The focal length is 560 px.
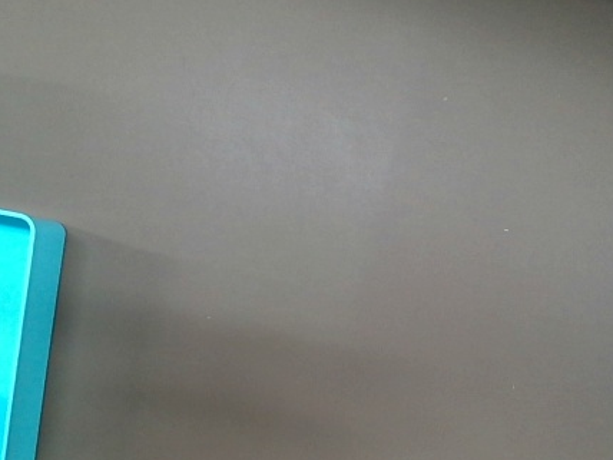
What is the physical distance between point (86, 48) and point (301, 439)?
1.512 ft

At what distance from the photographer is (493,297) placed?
59.1 centimetres

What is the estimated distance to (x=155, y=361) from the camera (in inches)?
22.51

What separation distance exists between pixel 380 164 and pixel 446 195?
2.98 inches

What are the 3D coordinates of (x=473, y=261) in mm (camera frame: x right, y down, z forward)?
(174, 34, 589)

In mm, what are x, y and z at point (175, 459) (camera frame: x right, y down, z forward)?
(-142, 249, 576)

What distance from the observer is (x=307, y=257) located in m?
0.578

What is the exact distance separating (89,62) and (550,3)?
464mm

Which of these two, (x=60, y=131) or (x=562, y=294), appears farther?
(x=562, y=294)

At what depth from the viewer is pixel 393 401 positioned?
1.929 ft

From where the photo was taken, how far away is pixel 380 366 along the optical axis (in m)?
0.586

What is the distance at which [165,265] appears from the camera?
0.570 meters

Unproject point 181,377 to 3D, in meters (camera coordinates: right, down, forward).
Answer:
(-0.133, 0.157, 0.574)

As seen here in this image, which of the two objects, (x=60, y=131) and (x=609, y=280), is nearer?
(x=60, y=131)

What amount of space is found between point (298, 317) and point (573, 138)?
0.337 metres

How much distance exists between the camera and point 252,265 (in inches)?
22.64

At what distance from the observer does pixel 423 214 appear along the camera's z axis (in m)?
0.584

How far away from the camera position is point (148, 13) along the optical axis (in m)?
0.562

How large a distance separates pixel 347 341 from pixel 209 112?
0.275 m

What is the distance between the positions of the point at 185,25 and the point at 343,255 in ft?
0.918
